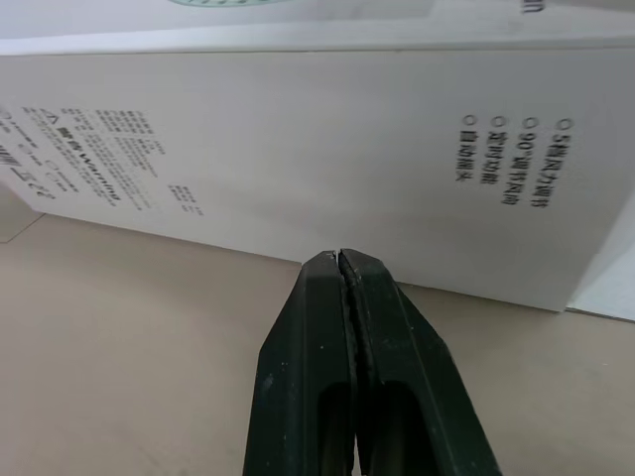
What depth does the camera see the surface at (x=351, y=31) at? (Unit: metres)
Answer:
0.078 metres.
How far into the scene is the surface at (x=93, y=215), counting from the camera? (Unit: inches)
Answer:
6.6 inches.
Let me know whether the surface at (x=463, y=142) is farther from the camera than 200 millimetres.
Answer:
No.
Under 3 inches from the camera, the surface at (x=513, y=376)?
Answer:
No.
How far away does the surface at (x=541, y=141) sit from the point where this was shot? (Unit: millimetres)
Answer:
78 millimetres.
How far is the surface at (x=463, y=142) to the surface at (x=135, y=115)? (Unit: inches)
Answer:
3.6 inches.
